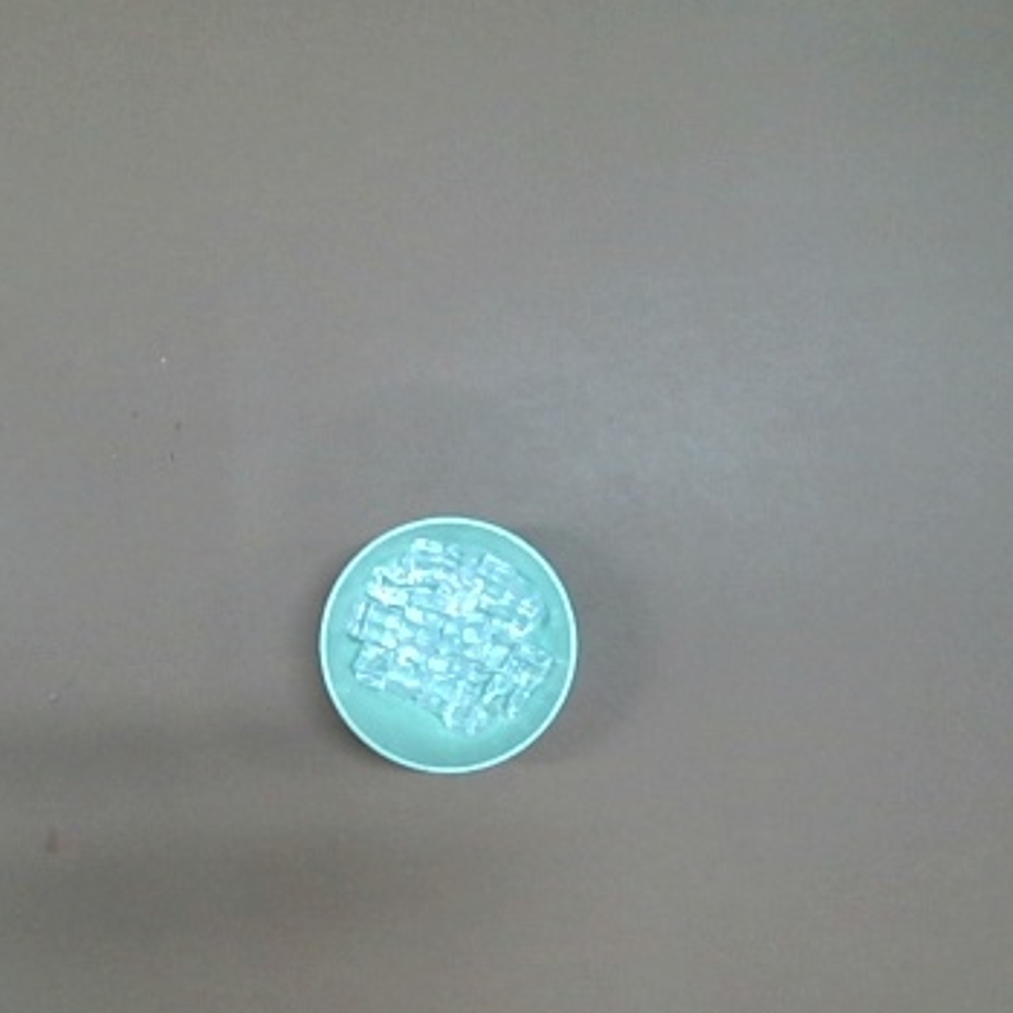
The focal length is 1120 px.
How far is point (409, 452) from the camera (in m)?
0.632
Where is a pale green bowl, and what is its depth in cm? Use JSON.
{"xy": [444, 646], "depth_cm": 61.6}
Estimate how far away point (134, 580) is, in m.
0.640
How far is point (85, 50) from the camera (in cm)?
61.4
